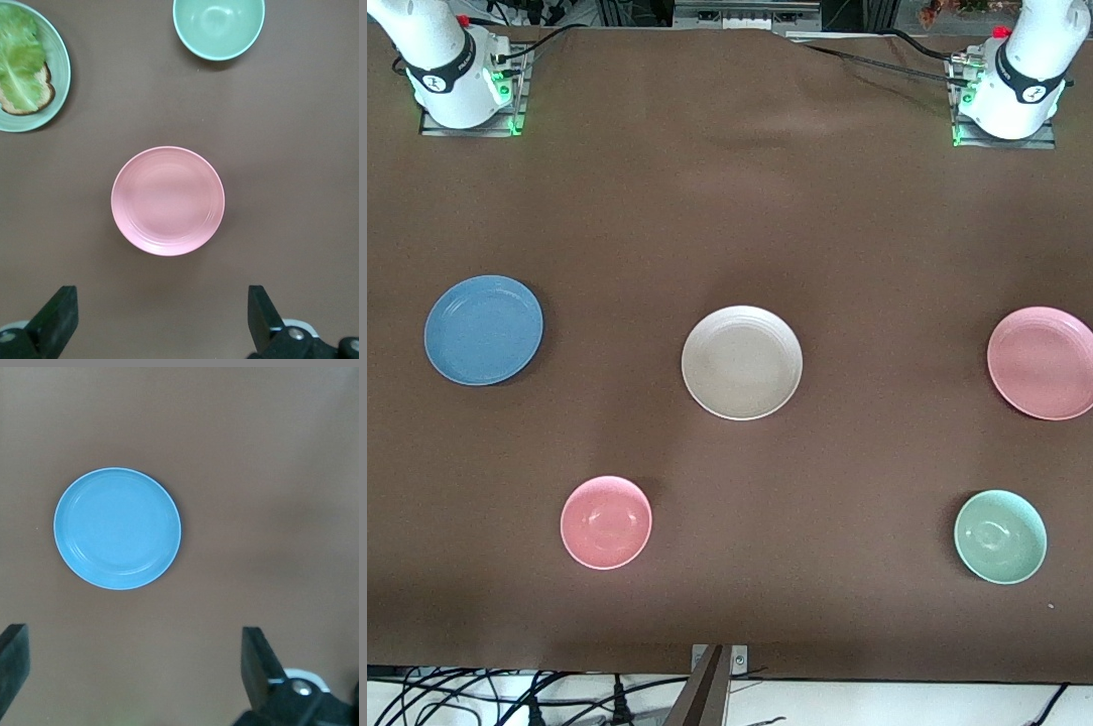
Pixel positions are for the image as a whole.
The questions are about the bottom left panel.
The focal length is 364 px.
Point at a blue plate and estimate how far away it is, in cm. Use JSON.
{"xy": [118, 528], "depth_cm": 58.2}
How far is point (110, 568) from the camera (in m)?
0.593
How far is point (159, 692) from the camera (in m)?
0.648
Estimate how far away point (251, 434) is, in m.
0.548
